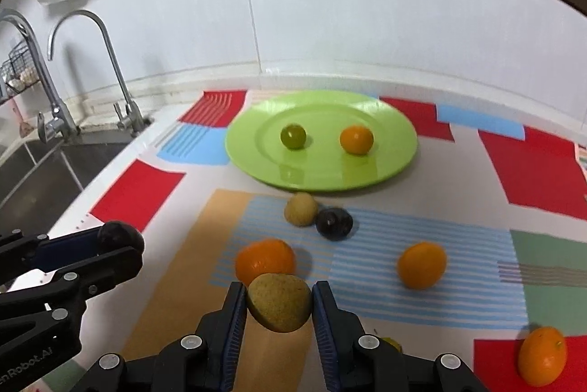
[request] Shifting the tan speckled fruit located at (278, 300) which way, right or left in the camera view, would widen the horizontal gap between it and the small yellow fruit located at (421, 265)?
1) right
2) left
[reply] 2
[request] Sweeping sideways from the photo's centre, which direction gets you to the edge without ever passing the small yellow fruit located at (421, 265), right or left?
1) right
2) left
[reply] 2
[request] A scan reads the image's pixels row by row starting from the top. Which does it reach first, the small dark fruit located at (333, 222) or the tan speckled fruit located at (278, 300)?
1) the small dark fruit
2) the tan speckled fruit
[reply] 1
